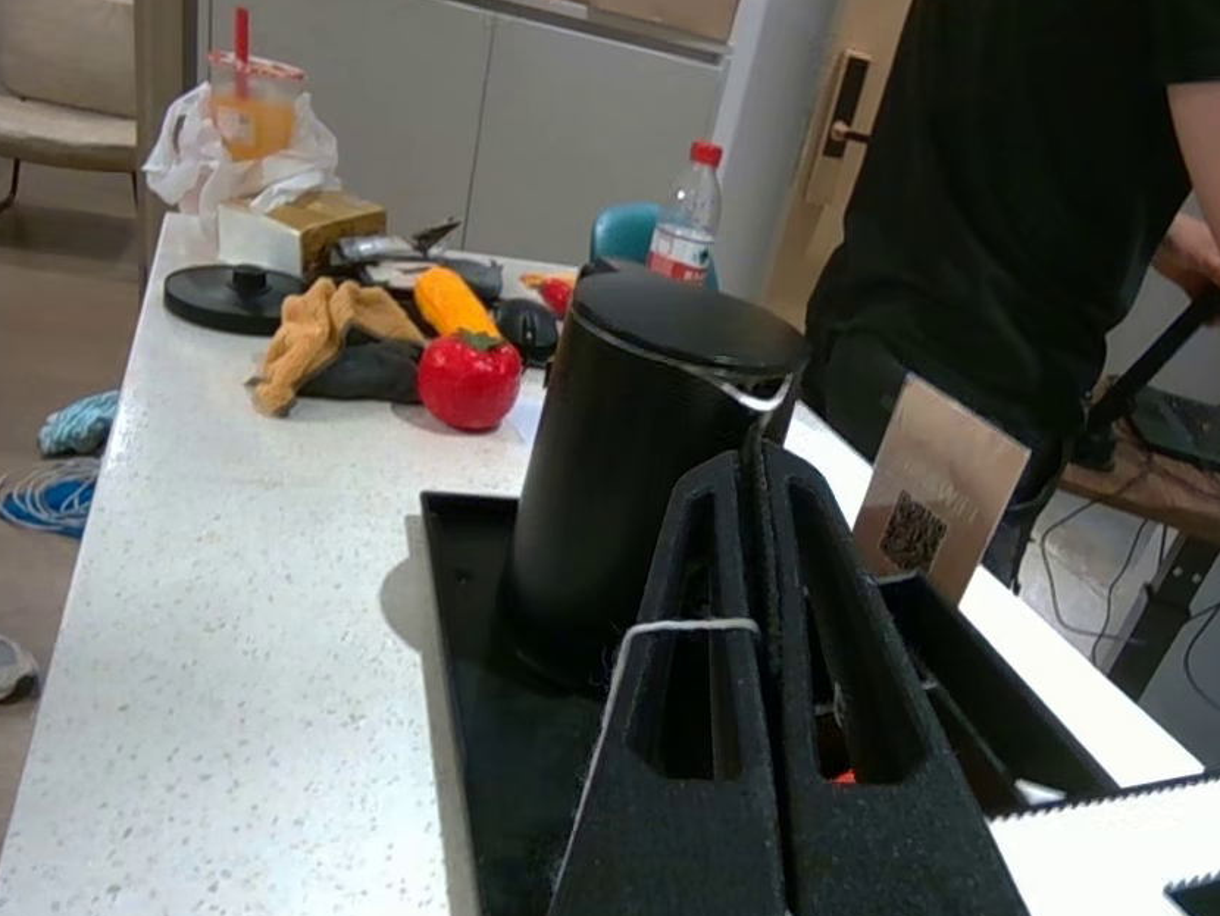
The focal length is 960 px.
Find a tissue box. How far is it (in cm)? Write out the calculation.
Pixel: (278, 238)
Opposite edges: (220, 246), (386, 226)
Size in pixels = √((386 − 220)² + (246 − 226)²) = 167 px
Physical size ≈ 15.8 cm
Depth = focal length × physical size / size in pixels = 960 × 15.8 / 167 = 90.8 cm
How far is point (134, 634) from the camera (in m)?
0.442
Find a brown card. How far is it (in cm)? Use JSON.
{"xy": [951, 463], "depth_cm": 50.8}
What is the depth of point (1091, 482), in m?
1.093
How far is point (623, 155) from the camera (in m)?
2.069
